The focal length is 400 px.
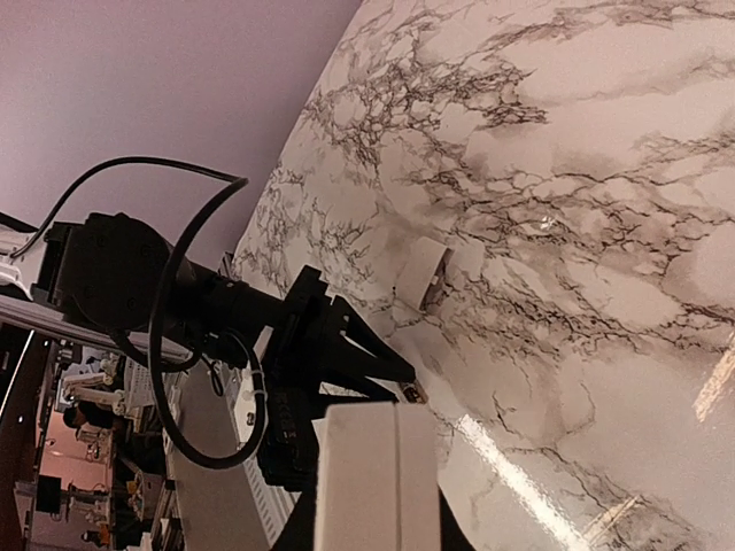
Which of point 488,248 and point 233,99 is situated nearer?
point 488,248

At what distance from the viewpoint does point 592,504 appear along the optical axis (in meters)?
0.157

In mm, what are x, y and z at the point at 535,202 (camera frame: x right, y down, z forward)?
(119, -47, 244)

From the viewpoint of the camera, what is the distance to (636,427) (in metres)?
0.153

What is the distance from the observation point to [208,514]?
1.830 feet

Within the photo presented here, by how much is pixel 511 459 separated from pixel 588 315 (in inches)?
3.77

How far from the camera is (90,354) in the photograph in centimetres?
115.5

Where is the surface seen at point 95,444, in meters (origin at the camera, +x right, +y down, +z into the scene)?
(-2.534, 1.660, 2.992)

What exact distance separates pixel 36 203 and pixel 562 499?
90.8 cm

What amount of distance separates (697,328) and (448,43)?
1.217 feet

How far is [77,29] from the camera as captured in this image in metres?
0.504

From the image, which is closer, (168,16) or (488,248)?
(488,248)

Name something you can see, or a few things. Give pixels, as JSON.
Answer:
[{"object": "remote", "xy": [368, 471]}]

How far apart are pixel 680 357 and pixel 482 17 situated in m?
0.363

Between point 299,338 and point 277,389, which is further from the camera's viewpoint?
point 299,338

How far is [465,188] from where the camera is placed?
0.302 meters

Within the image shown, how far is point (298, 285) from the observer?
0.825 feet

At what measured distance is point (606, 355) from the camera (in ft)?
0.589
